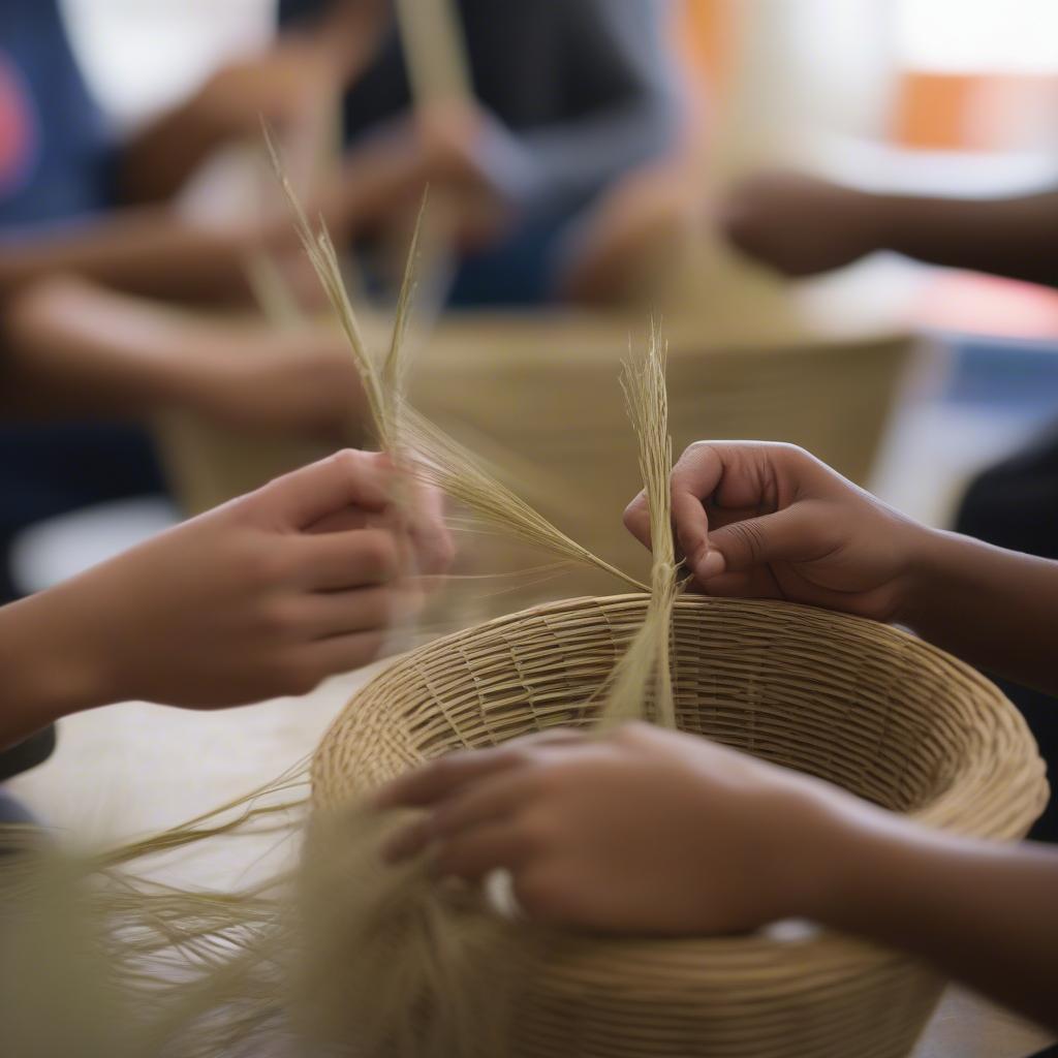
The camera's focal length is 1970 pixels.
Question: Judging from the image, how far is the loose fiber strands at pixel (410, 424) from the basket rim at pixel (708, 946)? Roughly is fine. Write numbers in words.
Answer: eleven inches

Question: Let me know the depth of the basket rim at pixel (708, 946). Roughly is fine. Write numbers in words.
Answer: twenty-five inches

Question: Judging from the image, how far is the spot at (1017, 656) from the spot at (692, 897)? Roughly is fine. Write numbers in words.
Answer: ten inches

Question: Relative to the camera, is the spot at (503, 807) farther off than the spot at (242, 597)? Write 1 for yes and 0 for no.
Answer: 0

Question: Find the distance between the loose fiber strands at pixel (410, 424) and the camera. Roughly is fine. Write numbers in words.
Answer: thirty-three inches

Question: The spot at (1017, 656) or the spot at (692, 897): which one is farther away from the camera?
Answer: the spot at (1017, 656)

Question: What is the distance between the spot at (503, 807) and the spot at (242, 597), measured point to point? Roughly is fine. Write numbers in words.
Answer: eight inches

